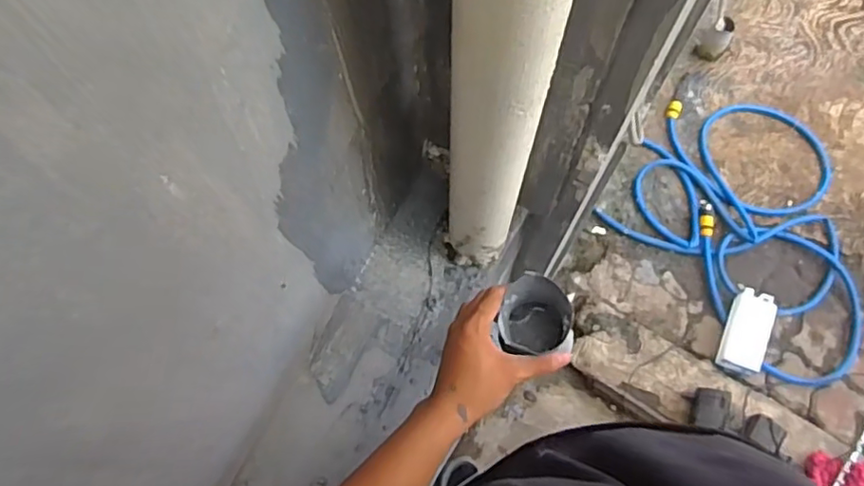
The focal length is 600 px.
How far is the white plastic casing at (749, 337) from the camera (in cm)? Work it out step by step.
Edges: (763, 293), (739, 375)
Real size: about 22.0 cm
Size in pixels = sqrt((763 - 739)^2 + (375 - 293)^2) = 85 px
Depth = focal length * real size / size in pixels = 600 * 22.0 / 85 = 155.3 cm
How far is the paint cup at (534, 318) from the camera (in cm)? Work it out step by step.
Edges: (534, 272), (534, 355)
Real size: about 8.6 cm
Size in pixels = 355 - 272 = 83 px
Depth = focal length * real size / size in pixels = 600 * 8.6 / 83 = 62.2 cm
